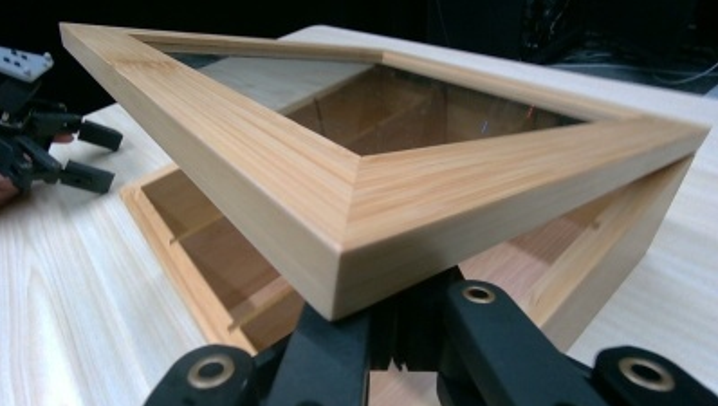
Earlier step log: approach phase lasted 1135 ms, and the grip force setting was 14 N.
Range to the lid at 345,260 (millimeters)? No need to be exact.
Answer: 59 mm
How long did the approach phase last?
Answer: The approach phase lasted 1135 ms.
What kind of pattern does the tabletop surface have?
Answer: It has a pale wood-grain pattern with faint streaks.
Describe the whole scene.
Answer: A light wooden box with divided compartments sits on a pale wood-grain table, its framed, see-through lid partly open. A black gripper reaches in from the bottom of the view to the lid's front corner. Another dark mechanical gripper is visible at the left, and the background is dark.
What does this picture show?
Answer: A black gripper is at the front edge of the raised, clear-windowed lid of a wooden box with compartments on a pale table.
